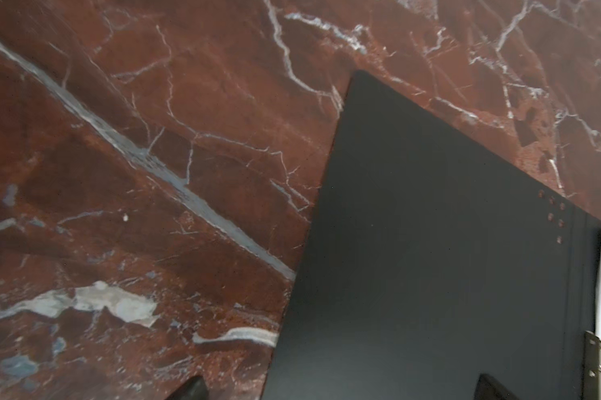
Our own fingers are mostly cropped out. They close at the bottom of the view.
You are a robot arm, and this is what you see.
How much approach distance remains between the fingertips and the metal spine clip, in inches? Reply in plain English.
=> The axial distance from the jaws to the metal spine clip is 3.8 in.
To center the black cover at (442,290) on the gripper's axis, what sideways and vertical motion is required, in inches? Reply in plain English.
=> In gripper coordinates, pointing the fingers straight at the black cover at (442,290) calls for a shift of 2.8 in to the right and 1.0 in down.
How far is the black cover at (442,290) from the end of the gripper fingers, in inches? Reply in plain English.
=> The distance separating the black cover at (442,290) from the fingertips is 4.5 in.
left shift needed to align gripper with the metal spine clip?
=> No
